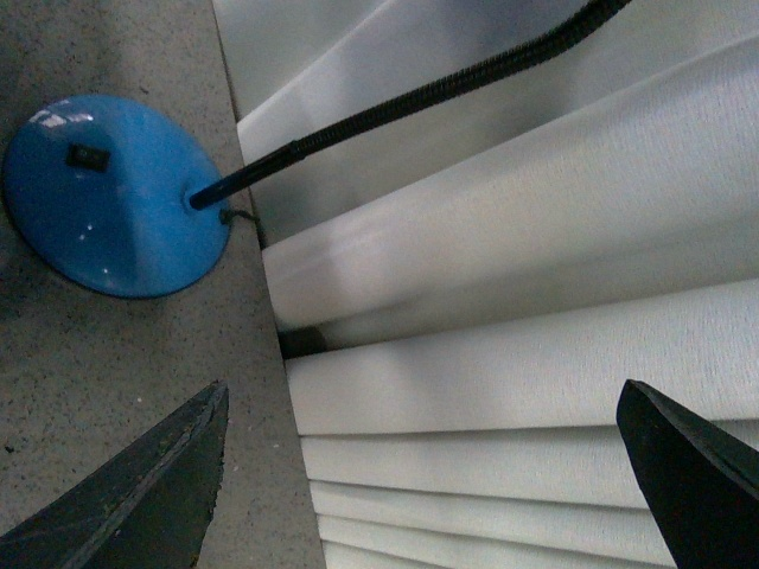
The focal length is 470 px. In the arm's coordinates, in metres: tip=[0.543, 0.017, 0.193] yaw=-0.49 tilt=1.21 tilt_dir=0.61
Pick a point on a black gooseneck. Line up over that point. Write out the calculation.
Black gooseneck: at (451, 77)
Spot straight below the gripper: (14, 466)
Offset right in the picture ≈ 0.041 m
Offset up in the picture ≈ 0.143 m
Picture right, in the arm's axes = (cos(yaw), sin(yaw)) = (cos(-0.49), sin(-0.49)) = (0.882, -0.471)
Picture up, in the arm's axes = (-sin(yaw), cos(yaw)) = (0.471, 0.882)
Move = offset right * picture right + offset up * picture up = 0.041 * (0.882, -0.471) + 0.143 * (0.471, 0.882) = (0.104, 0.107) m
New position = tip + move = (0.543, 0.017) + (0.104, 0.107) = (0.647, 0.124) m
Distance to move = sqrt(0.104^2 + 0.107^2) = 0.149 m
Lined up already (within 0.02 m)? 0.149 >= 0.02, so no
